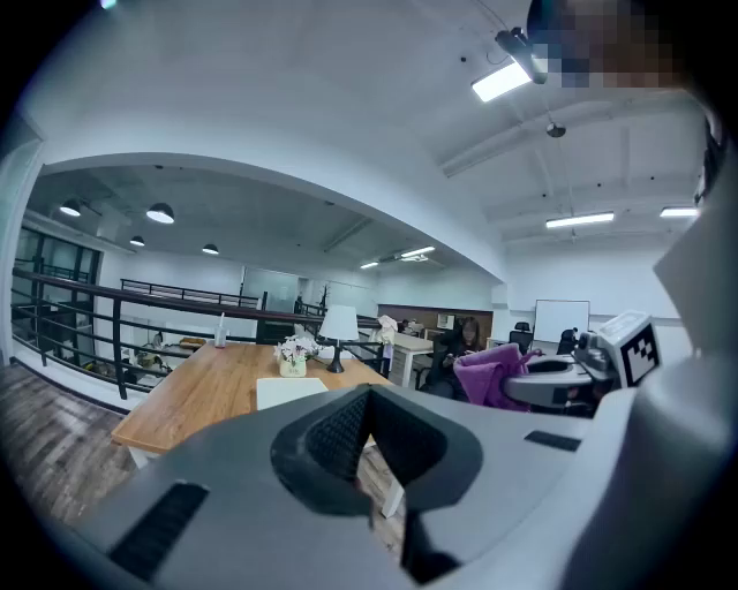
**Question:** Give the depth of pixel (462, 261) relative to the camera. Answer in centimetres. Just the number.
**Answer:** 275

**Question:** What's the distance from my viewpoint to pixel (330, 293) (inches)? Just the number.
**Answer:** 216

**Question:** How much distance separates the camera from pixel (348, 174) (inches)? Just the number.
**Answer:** 60

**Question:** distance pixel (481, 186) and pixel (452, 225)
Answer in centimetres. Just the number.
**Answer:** 95

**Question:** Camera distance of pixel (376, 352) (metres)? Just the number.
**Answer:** 1.86

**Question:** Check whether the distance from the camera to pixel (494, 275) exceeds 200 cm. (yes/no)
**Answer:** Yes

